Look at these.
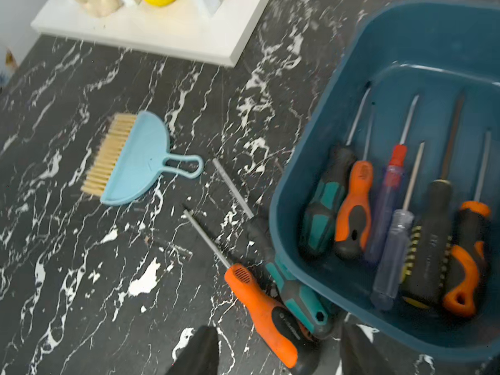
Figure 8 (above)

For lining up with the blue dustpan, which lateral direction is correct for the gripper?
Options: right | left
left
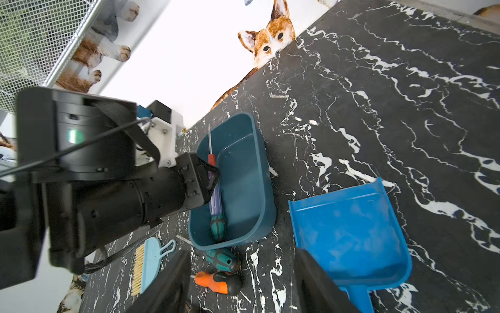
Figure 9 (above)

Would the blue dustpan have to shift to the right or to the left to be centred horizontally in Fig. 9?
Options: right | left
left
